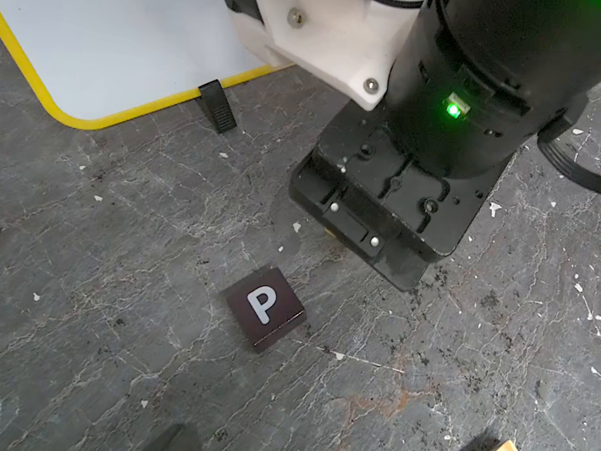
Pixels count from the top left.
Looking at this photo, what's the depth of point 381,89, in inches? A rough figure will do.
6 inches
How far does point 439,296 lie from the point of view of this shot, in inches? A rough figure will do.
10 inches
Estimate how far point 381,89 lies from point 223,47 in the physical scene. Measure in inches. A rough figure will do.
6 inches
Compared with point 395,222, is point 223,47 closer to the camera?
no
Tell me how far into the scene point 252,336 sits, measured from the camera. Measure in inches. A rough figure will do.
9 inches
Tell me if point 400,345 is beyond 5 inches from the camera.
yes
